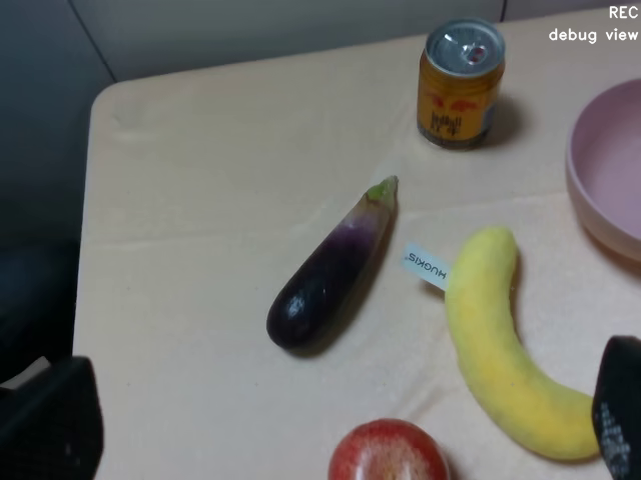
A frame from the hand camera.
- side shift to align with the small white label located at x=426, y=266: Right by 6.7 cm
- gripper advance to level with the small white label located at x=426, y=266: 27.2 cm
